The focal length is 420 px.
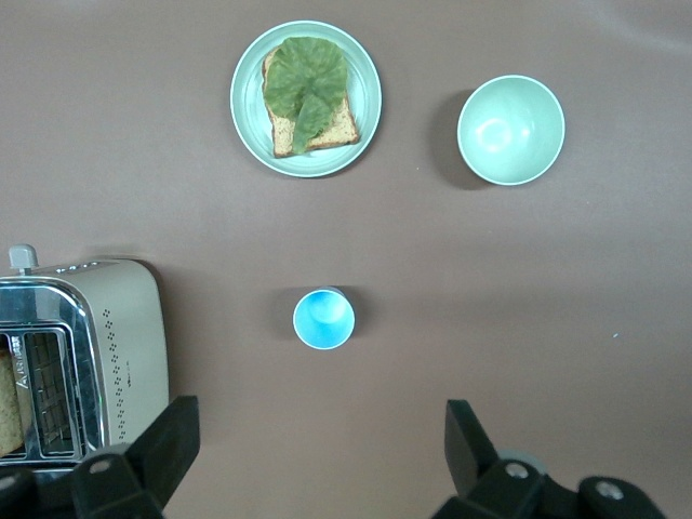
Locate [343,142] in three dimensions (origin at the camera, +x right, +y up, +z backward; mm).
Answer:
(-8, 164, -562)

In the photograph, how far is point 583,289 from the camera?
23.82 inches

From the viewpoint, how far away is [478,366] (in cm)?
62.0

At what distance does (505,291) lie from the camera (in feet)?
1.988

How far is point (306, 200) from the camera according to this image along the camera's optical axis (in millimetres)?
591

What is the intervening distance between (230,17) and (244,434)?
59.5cm

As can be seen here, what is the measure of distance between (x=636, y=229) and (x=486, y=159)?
24.5 centimetres

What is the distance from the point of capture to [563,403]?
62.7cm

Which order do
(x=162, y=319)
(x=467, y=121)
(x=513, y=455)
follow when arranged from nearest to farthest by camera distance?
1. (x=467, y=121)
2. (x=162, y=319)
3. (x=513, y=455)

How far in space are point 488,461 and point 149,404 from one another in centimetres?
54.3

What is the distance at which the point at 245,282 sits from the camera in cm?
60.6

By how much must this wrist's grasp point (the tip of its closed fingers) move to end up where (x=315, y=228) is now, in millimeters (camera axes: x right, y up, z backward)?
(-38, 113, -432)

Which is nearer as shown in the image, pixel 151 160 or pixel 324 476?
pixel 151 160

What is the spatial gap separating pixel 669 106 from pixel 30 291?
32.30 inches

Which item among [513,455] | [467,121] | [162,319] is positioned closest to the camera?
[467,121]

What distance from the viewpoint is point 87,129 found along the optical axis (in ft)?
1.894

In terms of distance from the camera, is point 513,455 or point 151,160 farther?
point 513,455

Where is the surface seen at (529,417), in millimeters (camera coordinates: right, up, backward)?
(272, -233, -630)

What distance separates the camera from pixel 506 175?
55.8cm

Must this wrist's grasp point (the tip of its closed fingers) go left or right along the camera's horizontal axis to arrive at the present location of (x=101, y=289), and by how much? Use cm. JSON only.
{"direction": "left", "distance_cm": 27.2}

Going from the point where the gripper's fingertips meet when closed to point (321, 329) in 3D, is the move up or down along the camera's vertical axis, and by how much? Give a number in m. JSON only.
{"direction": "down", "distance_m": 0.029}

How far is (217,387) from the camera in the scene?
62.6 cm

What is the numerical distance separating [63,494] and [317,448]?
1.912 ft

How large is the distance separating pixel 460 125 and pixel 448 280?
21.2cm

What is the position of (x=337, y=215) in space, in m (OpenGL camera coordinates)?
(-0.016, 0.068, -0.594)

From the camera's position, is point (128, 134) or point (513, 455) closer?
point (128, 134)

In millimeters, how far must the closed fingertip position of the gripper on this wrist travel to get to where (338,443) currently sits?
518
